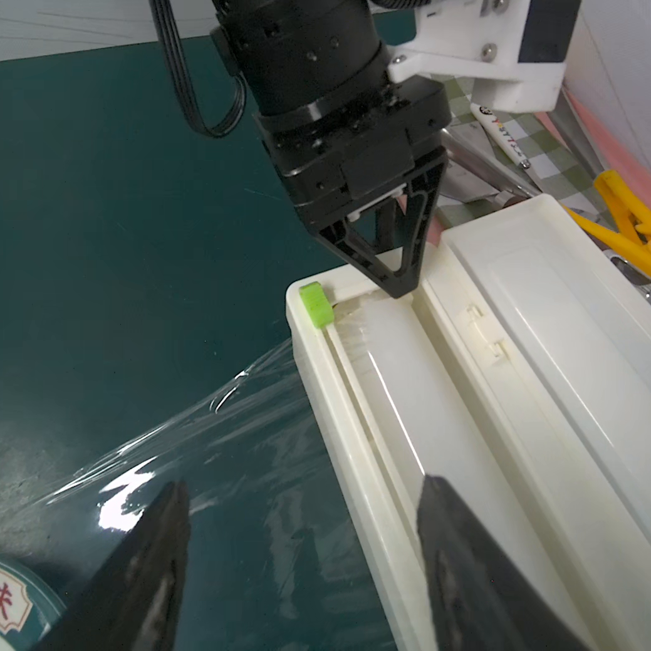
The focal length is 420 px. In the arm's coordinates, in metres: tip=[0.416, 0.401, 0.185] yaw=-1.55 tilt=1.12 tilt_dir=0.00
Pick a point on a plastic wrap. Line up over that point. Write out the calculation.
Plastic wrap: at (277, 589)
Going straight down, the gripper lands at: (274, 577)
Gap right in the picture ≈ 0.002 m
Gap up in the picture ≈ -0.005 m
Picture right, in the arm's axes = (cos(yaw), sin(yaw)) = (cos(-1.55), sin(-1.55)) = (0.021, -1.000)
Picture up, in the arm's axes = (-sin(yaw), cos(yaw)) = (1.000, 0.021)
Move = gap right × picture right + gap up × picture up = 0.002 × (0.021, -1.000) + (-0.005) × (1.000, 0.021) = (-0.005, -0.002) m
Goal = tip + move = (0.416, 0.401) + (-0.005, -0.002) = (0.411, 0.399) m
Distance to move = √((-0.005)² + (-0.002)²) = 0.005 m
Lined up to begin with (within 0.02 m)? 0.005 < 0.02, so yes
